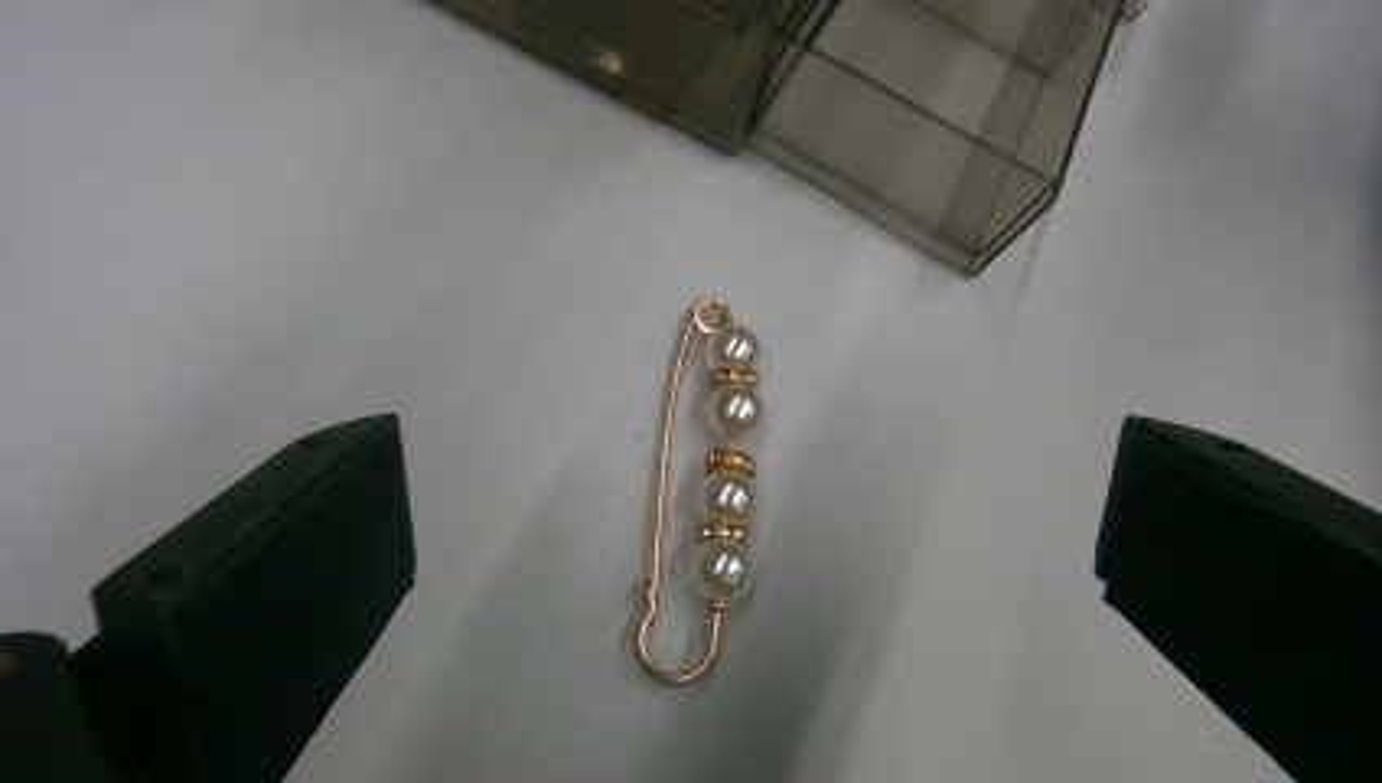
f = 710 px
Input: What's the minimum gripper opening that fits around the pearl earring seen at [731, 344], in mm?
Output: Approximately 19 mm
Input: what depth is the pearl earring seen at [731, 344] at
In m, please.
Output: Approximately 0.152 m
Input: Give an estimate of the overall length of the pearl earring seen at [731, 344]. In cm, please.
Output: Approximately 7.7 cm
